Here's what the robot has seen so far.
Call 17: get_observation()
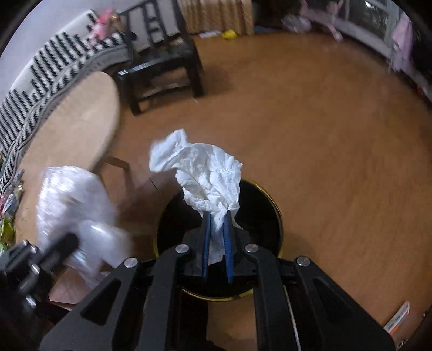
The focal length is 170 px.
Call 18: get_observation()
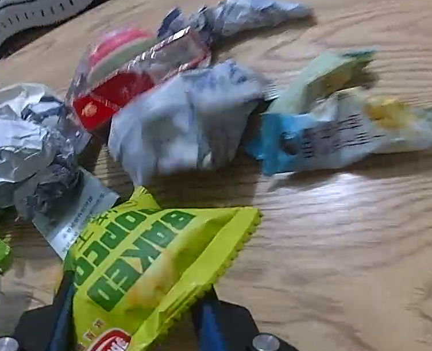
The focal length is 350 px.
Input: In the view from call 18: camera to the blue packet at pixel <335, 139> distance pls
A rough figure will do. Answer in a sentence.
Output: The distance between the camera and the blue packet at pixel <335, 139> comes out to 17 cm.
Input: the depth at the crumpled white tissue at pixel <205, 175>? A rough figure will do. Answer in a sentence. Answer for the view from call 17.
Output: Looking through the camera, the crumpled white tissue at pixel <205, 175> is about 15 cm away.
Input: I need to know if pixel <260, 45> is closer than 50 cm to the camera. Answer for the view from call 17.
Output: Nope
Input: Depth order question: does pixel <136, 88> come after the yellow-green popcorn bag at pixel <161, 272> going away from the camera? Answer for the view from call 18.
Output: Yep
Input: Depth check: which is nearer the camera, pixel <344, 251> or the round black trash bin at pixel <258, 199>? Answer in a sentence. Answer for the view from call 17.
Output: Weighing pixel <344, 251> against the round black trash bin at pixel <258, 199> for camera distance, the nearer is the round black trash bin at pixel <258, 199>.
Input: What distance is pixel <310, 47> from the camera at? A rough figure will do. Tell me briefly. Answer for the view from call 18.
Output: Pixel <310, 47> appears at a camera distance of 24 cm.
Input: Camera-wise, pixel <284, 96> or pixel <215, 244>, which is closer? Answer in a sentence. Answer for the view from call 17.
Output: Between pixel <215, 244> and pixel <284, 96>, the nearer to the camera turns out to be pixel <215, 244>.
